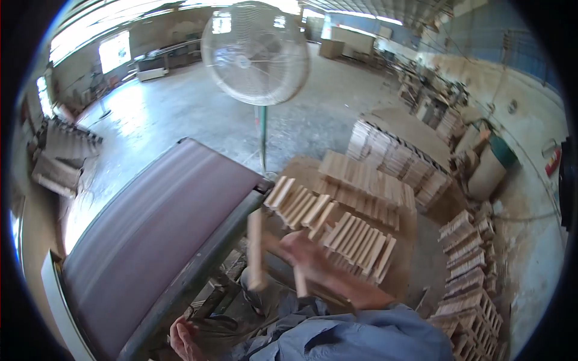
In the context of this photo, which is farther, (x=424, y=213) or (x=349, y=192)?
(x=424, y=213)

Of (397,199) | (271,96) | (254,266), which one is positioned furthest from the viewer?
(271,96)

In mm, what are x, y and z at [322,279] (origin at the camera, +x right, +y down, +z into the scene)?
(62, 198, 340)

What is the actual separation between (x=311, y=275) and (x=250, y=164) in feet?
5.239

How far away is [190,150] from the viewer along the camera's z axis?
0.706 m

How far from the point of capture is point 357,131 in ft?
5.567

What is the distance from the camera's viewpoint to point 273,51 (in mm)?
670

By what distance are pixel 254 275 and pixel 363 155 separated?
177.6cm

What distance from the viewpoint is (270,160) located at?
1.851 m

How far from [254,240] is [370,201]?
2.281 feet

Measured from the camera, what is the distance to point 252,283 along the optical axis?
25.0cm

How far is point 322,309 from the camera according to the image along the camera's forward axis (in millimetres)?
486

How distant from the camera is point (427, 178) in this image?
1.467 metres

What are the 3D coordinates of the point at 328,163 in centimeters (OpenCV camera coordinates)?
(15.4, -8.5, 77.2)

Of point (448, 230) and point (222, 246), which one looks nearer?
point (222, 246)

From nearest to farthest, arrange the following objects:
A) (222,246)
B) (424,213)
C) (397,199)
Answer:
(222,246) → (397,199) → (424,213)

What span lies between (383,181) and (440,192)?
134.5 centimetres

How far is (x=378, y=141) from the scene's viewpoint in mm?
1622

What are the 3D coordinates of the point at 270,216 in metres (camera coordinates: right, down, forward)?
(-0.075, 0.112, 0.632)

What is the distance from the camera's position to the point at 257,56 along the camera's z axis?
70.3cm

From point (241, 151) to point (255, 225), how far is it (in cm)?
178.8

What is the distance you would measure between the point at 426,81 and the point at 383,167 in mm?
2124

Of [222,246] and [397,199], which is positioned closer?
[222,246]
